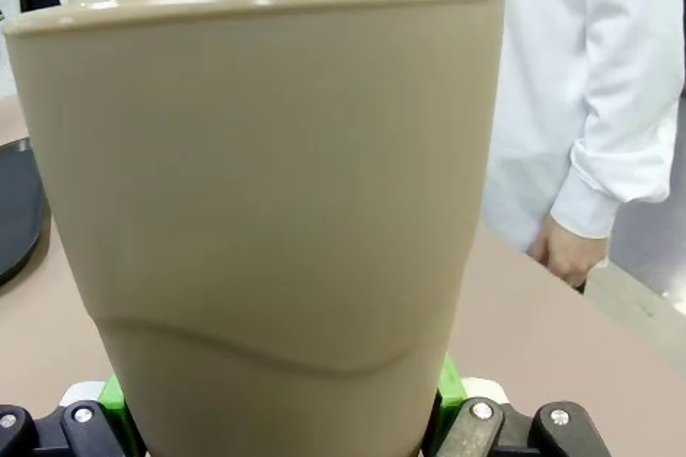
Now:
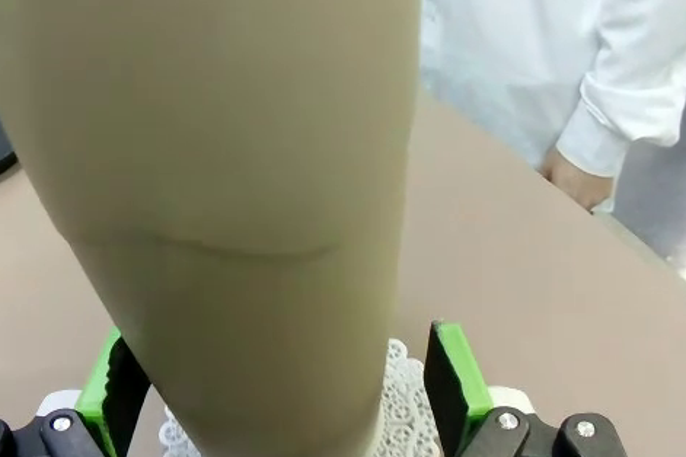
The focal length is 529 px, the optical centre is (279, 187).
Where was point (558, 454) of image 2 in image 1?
on the gripper
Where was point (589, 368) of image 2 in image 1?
out of view
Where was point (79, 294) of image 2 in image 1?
hidden
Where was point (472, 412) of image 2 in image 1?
on the gripper
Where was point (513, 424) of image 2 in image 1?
on the gripper
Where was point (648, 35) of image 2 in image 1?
[634, 99]
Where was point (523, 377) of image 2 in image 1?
out of view
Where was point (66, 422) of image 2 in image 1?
on the gripper
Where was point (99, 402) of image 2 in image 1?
on the gripper
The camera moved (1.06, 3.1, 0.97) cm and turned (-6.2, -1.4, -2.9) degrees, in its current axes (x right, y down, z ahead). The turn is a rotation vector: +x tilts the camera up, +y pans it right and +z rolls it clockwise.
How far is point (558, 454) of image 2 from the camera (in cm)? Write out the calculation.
Same point in image 1: it moves with the camera, so can't triangulate
Depth ≈ 8.0 cm
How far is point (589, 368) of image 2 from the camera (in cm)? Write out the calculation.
Same point in image 1: out of view, so can't triangulate
Depth ≈ 16.0 cm
